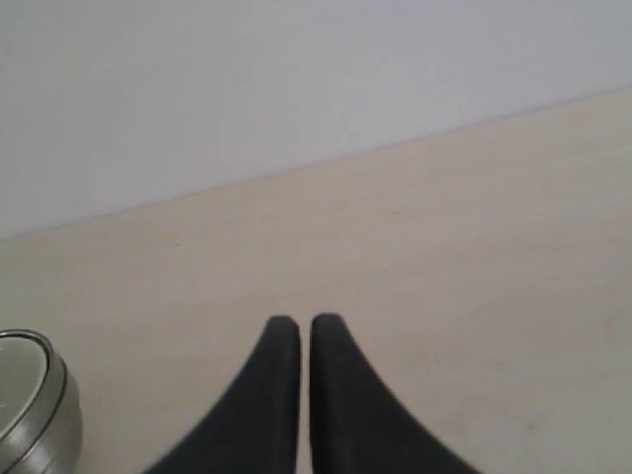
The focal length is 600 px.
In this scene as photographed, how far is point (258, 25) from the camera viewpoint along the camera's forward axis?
605mm

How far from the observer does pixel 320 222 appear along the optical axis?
59.8 cm

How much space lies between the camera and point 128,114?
2.186 ft

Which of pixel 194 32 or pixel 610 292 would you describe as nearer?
pixel 610 292

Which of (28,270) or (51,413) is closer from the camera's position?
(51,413)

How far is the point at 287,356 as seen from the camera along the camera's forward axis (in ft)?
0.324

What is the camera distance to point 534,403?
35.3 centimetres

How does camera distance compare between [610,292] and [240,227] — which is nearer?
[610,292]

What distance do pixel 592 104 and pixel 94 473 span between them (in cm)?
58.8

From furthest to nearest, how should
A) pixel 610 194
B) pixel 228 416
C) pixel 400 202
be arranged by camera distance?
pixel 400 202
pixel 610 194
pixel 228 416

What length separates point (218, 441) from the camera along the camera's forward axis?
76 mm

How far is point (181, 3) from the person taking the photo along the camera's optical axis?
59.2 cm

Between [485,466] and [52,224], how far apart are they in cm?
61.2

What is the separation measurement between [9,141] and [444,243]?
50.4cm

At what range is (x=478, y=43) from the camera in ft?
2.031

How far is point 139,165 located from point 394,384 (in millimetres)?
442

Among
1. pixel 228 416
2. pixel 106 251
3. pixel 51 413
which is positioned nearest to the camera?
pixel 228 416

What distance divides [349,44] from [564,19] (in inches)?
8.52

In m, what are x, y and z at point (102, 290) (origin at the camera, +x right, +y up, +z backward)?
(-0.210, -0.052, -0.601)

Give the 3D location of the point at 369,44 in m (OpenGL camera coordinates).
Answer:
(0.055, 0.199, -0.617)

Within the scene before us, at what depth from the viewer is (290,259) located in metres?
0.553

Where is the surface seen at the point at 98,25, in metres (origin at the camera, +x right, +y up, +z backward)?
(-0.221, 0.216, -0.607)

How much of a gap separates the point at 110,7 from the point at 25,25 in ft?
0.301
